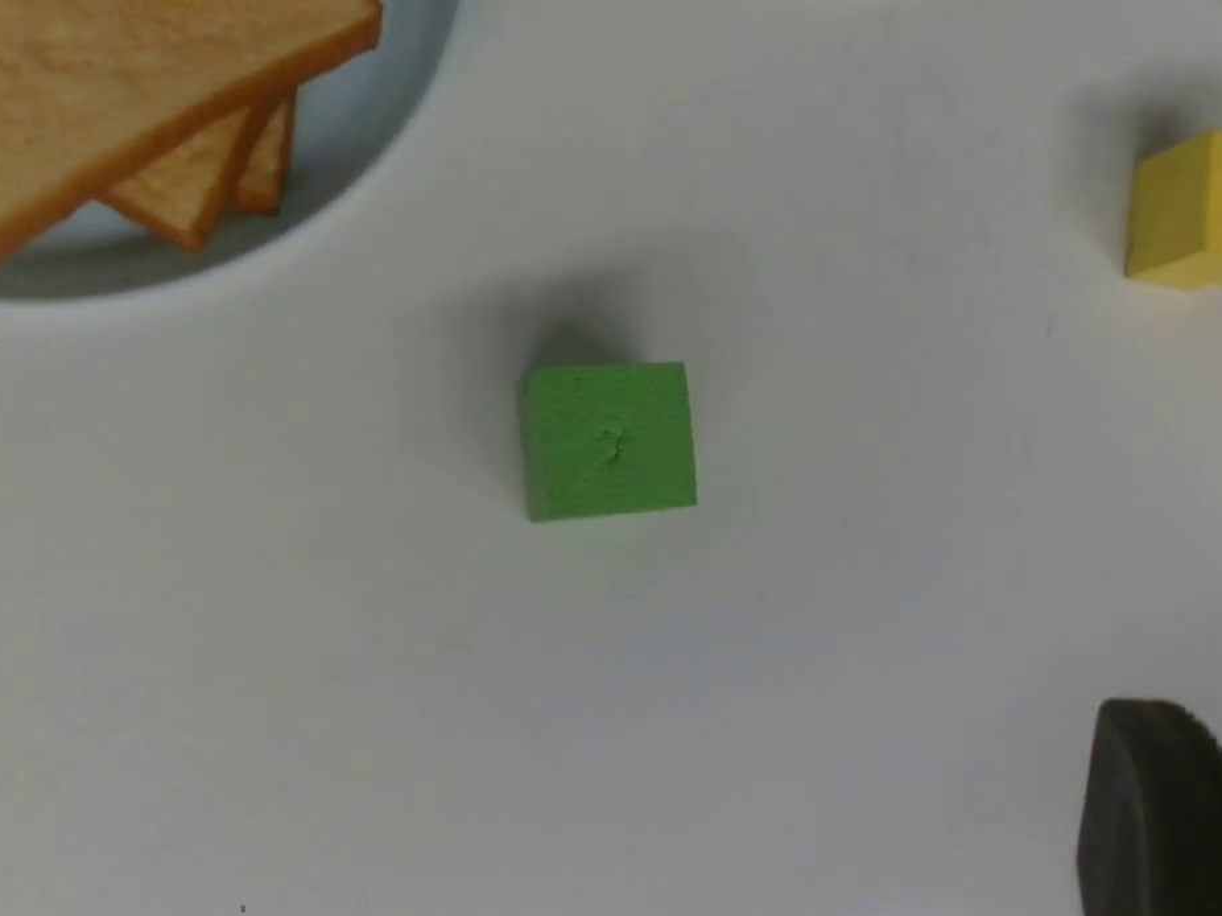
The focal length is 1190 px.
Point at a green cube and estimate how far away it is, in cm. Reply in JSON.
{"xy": [609, 424], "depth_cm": 26.3}
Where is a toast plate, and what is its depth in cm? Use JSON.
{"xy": [93, 259], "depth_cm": 25.9}
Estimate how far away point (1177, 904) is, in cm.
8.5
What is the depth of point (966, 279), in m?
0.337
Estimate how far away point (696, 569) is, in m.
0.305
